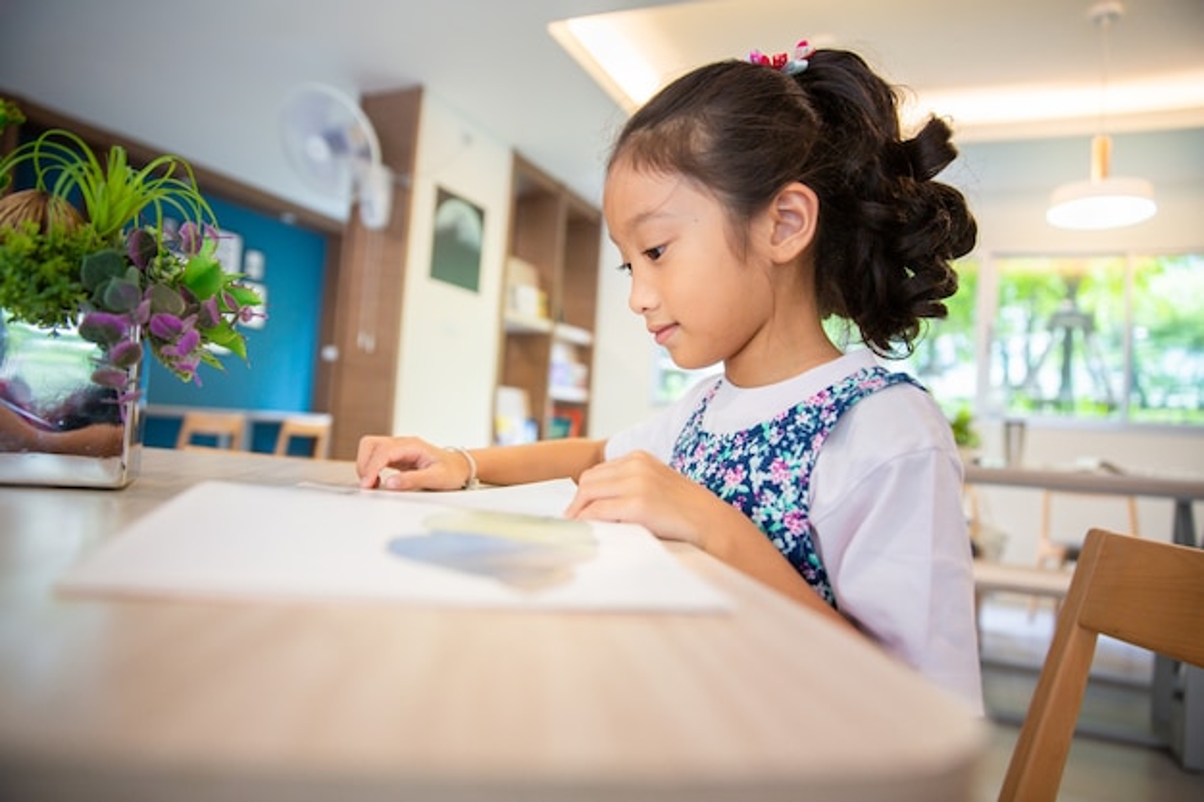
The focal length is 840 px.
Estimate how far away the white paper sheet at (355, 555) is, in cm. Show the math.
Edges: (63, 580), (727, 597)
Actual size: about 25.4 cm
Size in pixels = sqrt((727 - 63)^2 + (597 - 580)^2) = 664 px
Distance from the camera = focal length * actual size / size in pixels = 840 * 25.4 / 664 = 32.1 cm
